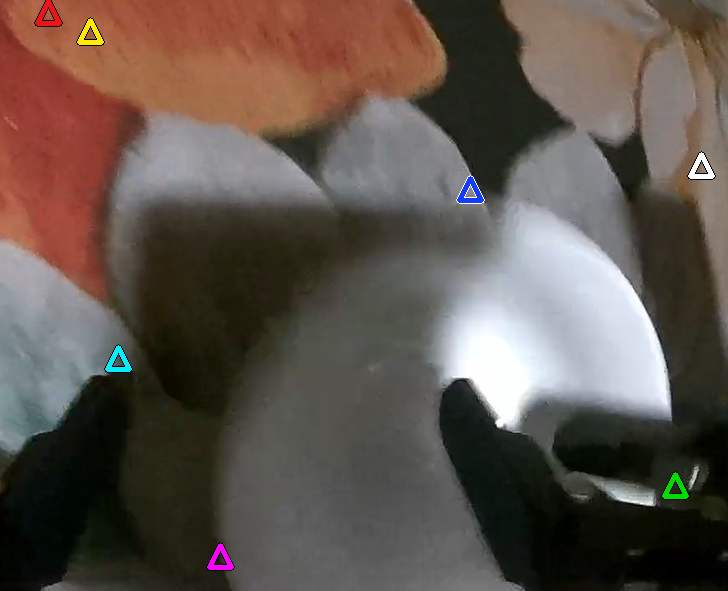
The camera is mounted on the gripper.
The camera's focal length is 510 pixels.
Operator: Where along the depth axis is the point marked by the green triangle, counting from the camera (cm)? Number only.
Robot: 9.4
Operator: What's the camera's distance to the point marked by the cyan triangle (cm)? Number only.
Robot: 11.7
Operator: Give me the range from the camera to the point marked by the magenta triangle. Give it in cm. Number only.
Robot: 12.0
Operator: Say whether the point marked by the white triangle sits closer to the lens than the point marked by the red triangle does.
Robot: no
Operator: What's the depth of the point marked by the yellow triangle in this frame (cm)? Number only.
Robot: 12.2
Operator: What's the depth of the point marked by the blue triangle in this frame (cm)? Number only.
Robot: 16.6
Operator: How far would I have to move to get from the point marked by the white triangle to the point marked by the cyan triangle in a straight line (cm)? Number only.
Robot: 29.9
